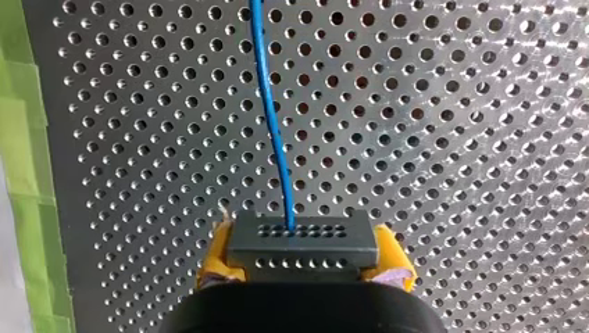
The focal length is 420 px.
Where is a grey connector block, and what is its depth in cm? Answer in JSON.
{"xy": [321, 253], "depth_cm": 11.2}
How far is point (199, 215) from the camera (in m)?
0.340
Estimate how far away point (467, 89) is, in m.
0.283
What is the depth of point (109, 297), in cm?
38.2
